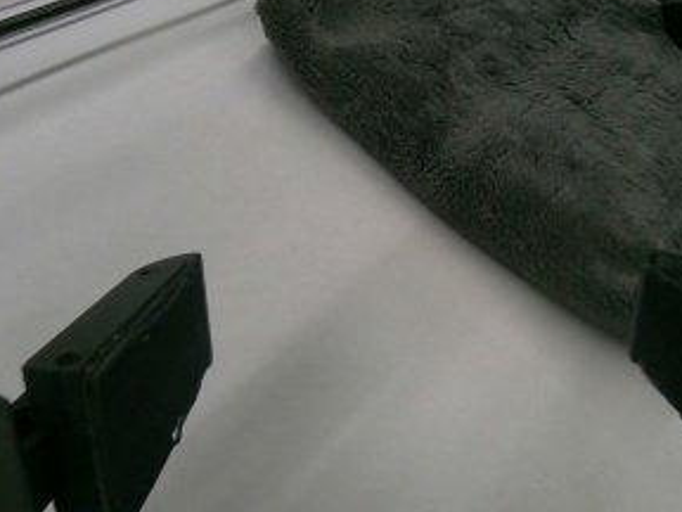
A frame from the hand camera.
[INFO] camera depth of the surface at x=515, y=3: 20.3cm.
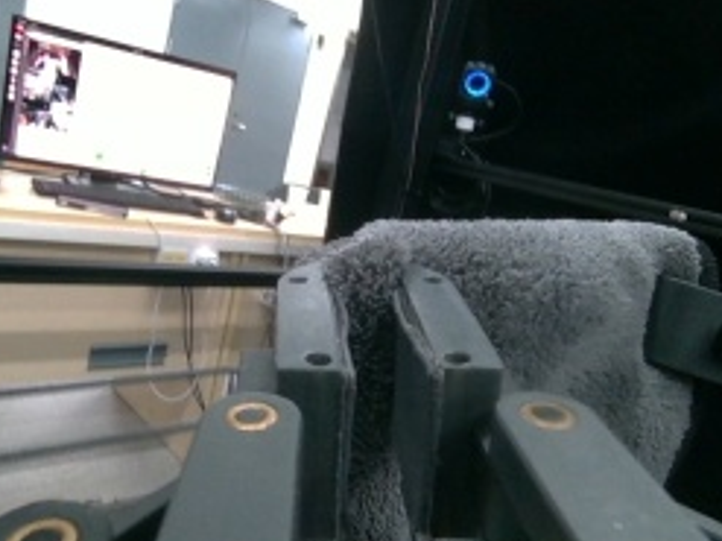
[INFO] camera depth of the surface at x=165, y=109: 178.9cm.
